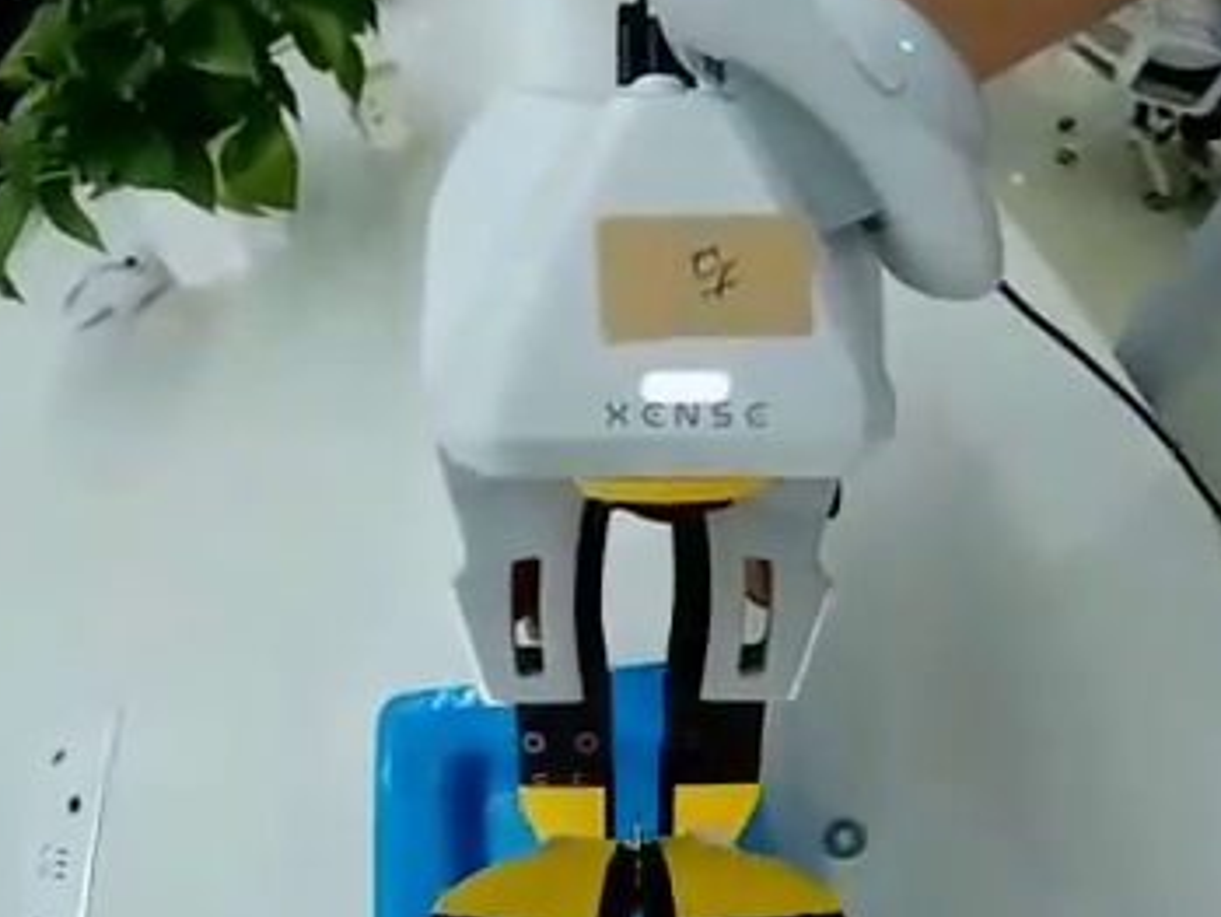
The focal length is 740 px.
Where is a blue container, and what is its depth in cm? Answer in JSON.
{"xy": [449, 757], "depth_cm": 26.2}
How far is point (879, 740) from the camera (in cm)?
26.1
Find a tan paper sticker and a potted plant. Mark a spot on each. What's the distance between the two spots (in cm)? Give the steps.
Tan paper sticker: pixel (680, 274), depth ≈ 8.2 cm
Potted plant: pixel (131, 120), depth ≈ 36.0 cm
Gap in the image plane ≈ 41.0 cm
Depth gap = 36.0 - 8.2 = 27.8 cm
Straight-line distance = √(gap in the image plane² + depth gap²) = √(41.0² + 27.8²) = 49.5 cm
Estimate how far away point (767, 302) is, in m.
0.08
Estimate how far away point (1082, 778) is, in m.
0.23
